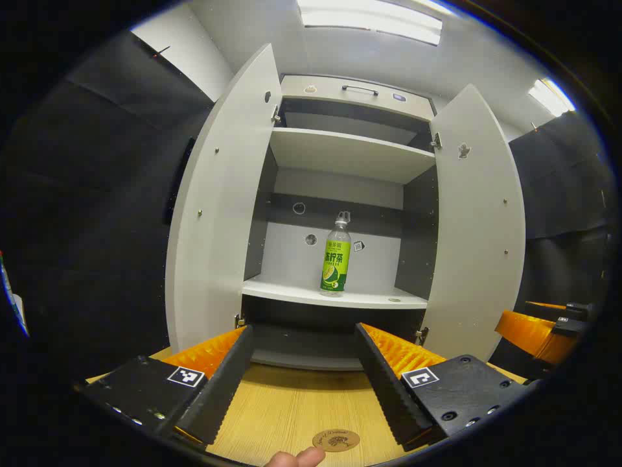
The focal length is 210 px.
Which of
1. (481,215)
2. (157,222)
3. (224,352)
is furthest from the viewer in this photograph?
(157,222)

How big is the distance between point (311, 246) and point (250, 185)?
0.37m

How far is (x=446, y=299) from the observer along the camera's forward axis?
14.20 inches

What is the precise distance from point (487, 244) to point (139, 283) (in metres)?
1.17

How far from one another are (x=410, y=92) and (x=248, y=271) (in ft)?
2.66

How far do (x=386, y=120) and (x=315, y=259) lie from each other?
22.23 inches

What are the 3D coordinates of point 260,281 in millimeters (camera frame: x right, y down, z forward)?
(-136, 148, 542)

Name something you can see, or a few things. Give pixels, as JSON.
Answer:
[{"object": "table", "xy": [281, 408]}]

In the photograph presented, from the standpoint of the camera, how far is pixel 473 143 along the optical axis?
11.64 inches

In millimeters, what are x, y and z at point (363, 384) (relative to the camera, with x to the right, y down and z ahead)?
(162, 530, 473)

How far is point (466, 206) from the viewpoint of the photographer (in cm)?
34.2

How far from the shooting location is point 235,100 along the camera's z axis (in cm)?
21.2

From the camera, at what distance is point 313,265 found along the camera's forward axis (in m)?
0.69

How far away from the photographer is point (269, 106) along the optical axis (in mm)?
380

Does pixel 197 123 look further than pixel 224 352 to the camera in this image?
Yes

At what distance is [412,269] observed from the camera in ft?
1.88

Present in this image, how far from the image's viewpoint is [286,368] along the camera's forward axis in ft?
1.79

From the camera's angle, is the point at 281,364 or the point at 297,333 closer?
the point at 281,364
